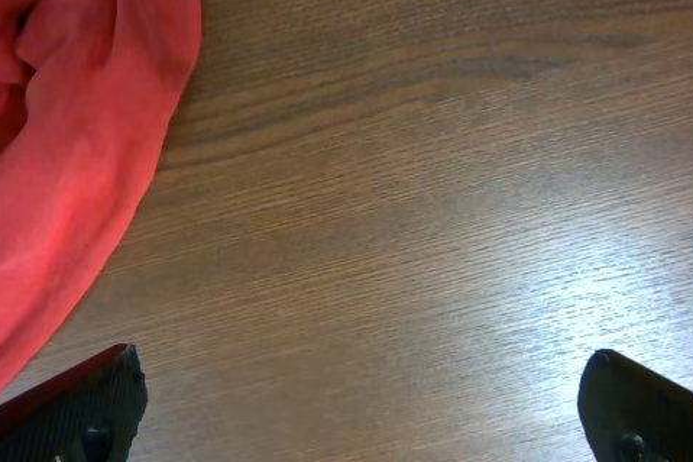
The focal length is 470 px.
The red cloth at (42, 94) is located 19.7 cm from the end effector's fingertips.
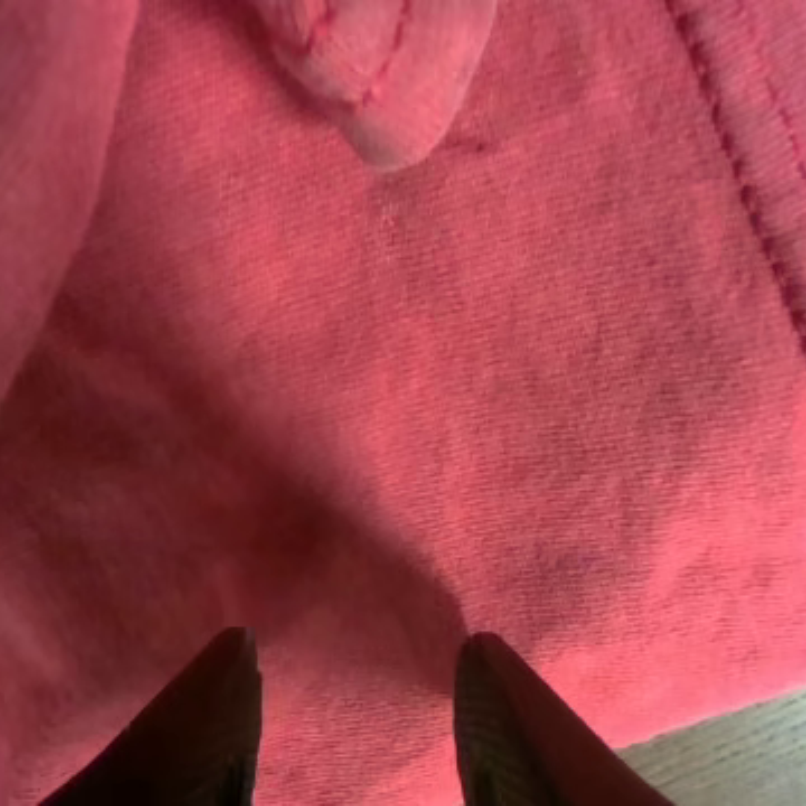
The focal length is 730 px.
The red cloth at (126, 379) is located 4.7 cm from the end effector's fingertips.
